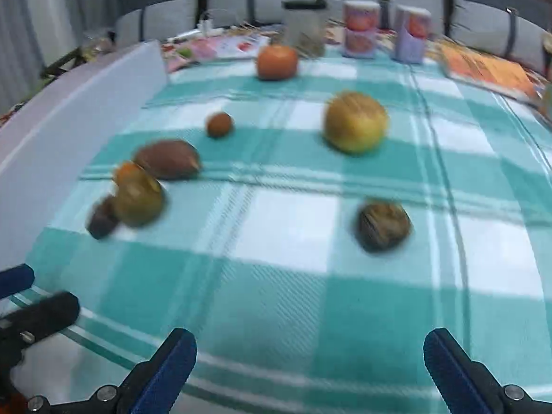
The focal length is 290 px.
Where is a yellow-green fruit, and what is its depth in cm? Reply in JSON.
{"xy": [355, 122], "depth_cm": 24.0}
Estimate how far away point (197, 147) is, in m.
0.29
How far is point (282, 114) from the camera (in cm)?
32.7
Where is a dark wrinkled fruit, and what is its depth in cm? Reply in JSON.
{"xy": [382, 219], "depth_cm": 19.5}
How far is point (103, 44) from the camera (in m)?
0.97
